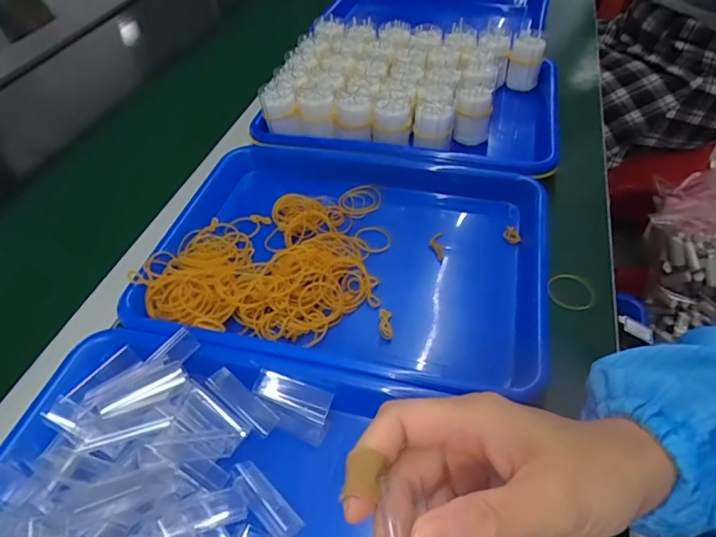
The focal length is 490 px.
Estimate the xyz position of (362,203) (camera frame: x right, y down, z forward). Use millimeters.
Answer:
(4, -66, 498)

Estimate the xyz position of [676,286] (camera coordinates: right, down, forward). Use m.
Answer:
(0.561, 0.031, 0.868)

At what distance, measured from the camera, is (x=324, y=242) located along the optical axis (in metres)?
0.437

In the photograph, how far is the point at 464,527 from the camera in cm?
18.6

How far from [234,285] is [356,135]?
0.211 meters

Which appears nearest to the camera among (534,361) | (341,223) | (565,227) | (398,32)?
(534,361)

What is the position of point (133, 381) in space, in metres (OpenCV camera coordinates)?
(-0.153, 0.077, 0.335)

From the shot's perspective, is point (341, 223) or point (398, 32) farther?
point (398, 32)

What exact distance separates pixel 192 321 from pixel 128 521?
14.6 cm

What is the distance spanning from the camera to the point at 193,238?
1.519 feet

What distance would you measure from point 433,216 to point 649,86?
672 millimetres

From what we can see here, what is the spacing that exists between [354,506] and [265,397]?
15.7cm

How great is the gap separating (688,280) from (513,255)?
1.966ft

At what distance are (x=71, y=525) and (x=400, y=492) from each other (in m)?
0.182

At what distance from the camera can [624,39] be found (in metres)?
0.981

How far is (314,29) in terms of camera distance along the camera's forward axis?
1.992 ft

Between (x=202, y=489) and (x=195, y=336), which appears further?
(x=195, y=336)

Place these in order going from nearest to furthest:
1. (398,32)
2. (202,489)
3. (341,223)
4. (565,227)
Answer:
(202,489), (341,223), (565,227), (398,32)

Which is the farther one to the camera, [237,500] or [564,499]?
[237,500]

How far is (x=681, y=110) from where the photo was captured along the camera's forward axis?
2.888 ft

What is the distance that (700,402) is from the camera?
0.760 feet

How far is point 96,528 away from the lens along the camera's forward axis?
26.7cm

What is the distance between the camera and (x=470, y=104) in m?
0.498
